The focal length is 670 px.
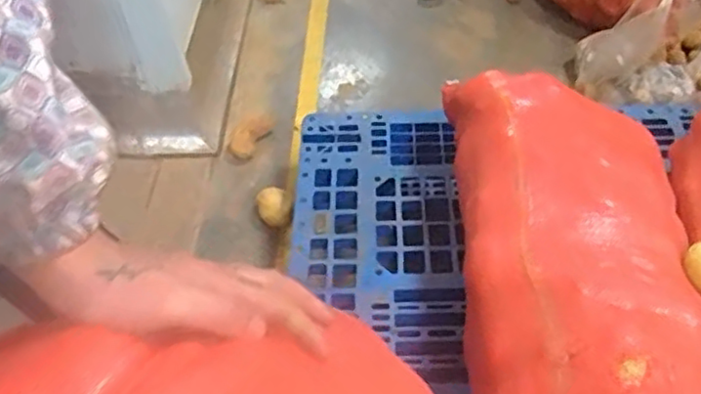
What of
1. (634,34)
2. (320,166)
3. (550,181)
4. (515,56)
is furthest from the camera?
(515,56)

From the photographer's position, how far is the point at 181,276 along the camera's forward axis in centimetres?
38.9

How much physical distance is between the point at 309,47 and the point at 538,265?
1.071m

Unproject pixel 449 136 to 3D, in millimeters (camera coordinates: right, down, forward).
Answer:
(189, -115, 1277)

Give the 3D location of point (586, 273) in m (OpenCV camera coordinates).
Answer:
(0.290, 0.094, 0.818)

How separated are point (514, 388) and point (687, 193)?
0.426 metres

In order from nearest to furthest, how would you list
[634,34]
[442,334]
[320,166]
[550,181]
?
[550,181]
[442,334]
[320,166]
[634,34]

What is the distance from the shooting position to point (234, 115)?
5.200 feet

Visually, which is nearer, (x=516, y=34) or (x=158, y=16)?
(x=158, y=16)

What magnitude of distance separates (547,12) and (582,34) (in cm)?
12.8

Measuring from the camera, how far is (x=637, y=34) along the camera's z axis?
1405mm

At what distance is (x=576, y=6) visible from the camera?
164.2 centimetres

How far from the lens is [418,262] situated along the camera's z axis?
1.105m

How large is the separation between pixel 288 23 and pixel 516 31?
607 millimetres

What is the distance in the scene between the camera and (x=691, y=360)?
2.369 ft

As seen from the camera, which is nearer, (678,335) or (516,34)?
(678,335)

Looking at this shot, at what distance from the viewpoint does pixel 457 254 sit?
1.104 m

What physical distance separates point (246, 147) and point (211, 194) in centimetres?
12.8

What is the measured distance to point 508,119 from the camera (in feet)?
3.319

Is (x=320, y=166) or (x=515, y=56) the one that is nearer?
(x=320, y=166)

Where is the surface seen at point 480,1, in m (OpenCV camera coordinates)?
(0.363, -0.543, 1.873)

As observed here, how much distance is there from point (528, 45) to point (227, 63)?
75.9 centimetres

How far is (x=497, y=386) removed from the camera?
0.794 metres
